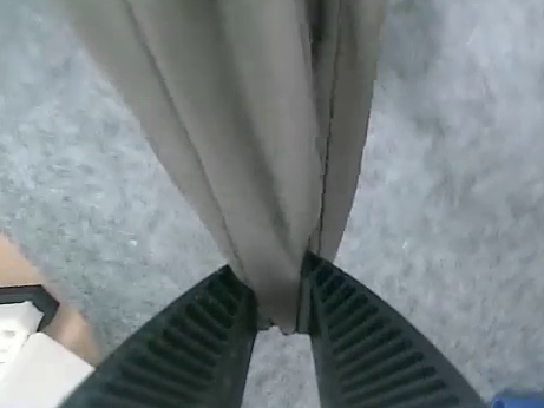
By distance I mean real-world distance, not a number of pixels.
1. Compute the norm of the vector from pixel 419,131 to pixel 531,366. Roughly is fine.
144 millimeters
2. What distance separates pixel 8,193 from pixel 150,192? Roughly is fine.
57 millimeters
3. I need the actual distance from pixel 153,209 to pixel 284,268, not the on-screen one. Roughly is fine.
120 millimeters
4. Camera distance of pixel 419,131? Roughly is fine.
222 millimeters
